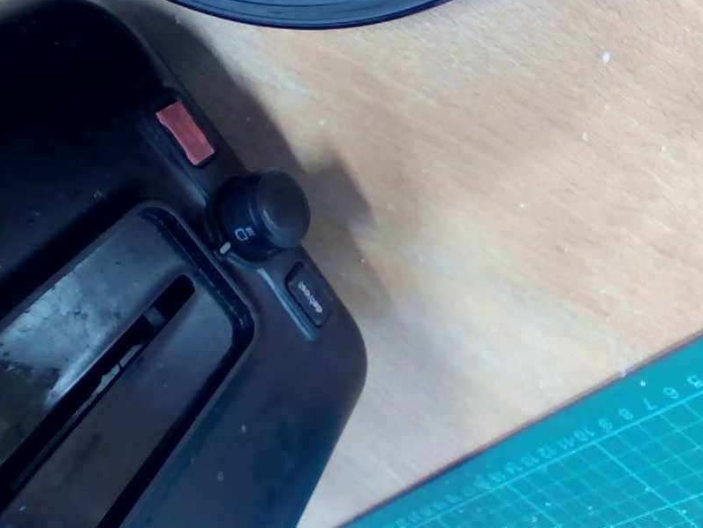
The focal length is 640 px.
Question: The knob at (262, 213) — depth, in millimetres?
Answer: Approximately 258 mm.

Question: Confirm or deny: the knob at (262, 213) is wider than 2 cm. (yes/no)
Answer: Yes.

